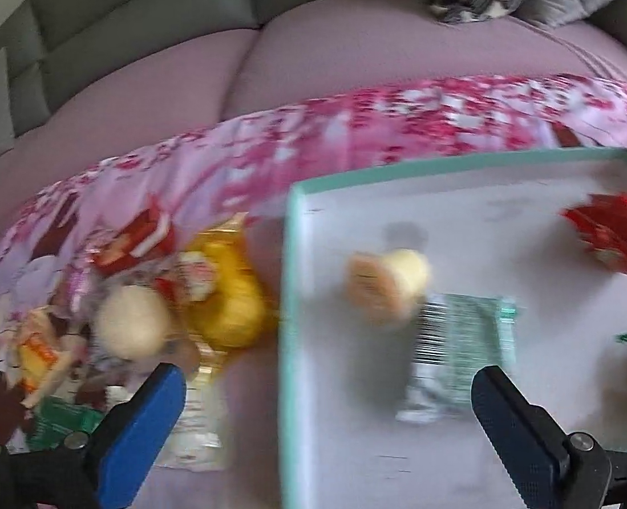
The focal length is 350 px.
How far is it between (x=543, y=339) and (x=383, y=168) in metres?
0.158

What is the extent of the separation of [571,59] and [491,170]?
34.9cm

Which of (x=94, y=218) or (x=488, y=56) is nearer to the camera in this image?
(x=94, y=218)

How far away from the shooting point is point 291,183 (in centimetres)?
29.3

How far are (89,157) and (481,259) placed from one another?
0.590 metres

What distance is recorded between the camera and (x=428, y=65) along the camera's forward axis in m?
0.378

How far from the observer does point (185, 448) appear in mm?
172

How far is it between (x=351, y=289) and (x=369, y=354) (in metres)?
0.039

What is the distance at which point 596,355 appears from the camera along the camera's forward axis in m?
0.151

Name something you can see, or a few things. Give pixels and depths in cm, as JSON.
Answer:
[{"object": "small cake", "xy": [385, 284], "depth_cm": 17.7}, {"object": "red packet", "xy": [613, 233], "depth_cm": 14.9}, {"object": "green-and-silver packet", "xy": [456, 351], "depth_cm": 15.5}, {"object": "sofa", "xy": [319, 51], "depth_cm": 46.4}]

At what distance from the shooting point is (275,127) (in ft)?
1.180

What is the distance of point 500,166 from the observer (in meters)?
0.231

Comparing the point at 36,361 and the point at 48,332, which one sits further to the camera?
the point at 48,332

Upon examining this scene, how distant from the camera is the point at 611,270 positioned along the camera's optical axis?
0.175m

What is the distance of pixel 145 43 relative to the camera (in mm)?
770

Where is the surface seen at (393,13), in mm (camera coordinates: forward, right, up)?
(485, 131, 412)

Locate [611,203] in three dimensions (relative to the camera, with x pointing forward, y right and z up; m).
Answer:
(0.152, 0.178, 0.032)

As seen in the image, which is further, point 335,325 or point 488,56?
point 488,56
